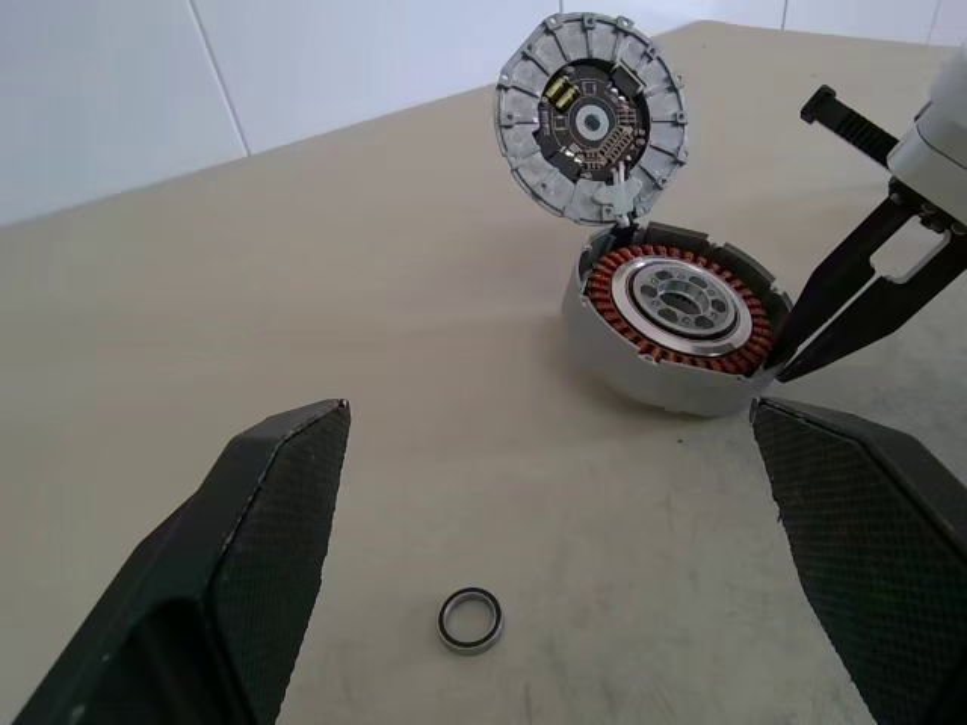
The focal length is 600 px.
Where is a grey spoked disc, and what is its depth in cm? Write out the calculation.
Position in the image: (590, 106)
Edge pixels: (496, 118), (686, 118)
Size in the image = 686 − 496 = 190 px
Physical size ≈ 7.7 cm
Depth = focal length × physical size / size in the image = 600 × 7.7 / 190 = 24.3 cm
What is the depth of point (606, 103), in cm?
23.7
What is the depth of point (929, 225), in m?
0.20
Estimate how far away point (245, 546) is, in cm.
6.3
